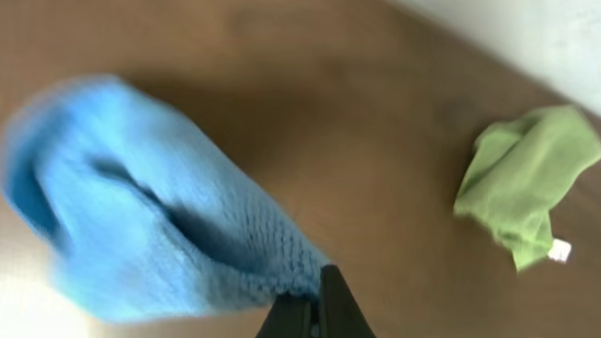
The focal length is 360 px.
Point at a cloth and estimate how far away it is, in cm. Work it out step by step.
Pixel: (535, 150)
Edge pixels: (491, 232), (563, 106)
Size in the image = sqrt((563 - 491)^2 + (232 - 106)^2) = 145 px
True size ≈ 15.7 cm
Distance = focal length * true size / size in the image = 360 * 15.7 / 145 = 39.0 cm
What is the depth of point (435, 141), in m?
0.393
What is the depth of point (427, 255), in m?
0.382
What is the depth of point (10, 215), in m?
0.283
